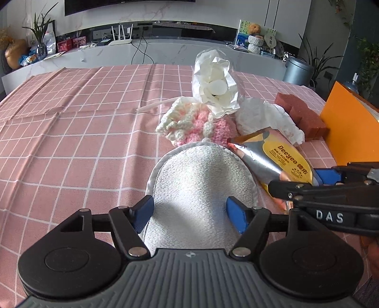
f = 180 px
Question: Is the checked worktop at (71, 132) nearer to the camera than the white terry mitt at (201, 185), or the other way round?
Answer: Going with the white terry mitt.

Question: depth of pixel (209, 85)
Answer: It's 18.7cm away.

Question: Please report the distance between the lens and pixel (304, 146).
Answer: It's about 25.8cm away.

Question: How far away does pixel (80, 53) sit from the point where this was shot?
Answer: That's 111.3cm.

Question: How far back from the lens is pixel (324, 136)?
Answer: Its depth is about 28.7cm.

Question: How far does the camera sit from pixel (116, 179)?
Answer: Close to 18.2cm.

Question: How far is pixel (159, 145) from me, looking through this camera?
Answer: The camera is 22.4cm from pixel (159, 145).

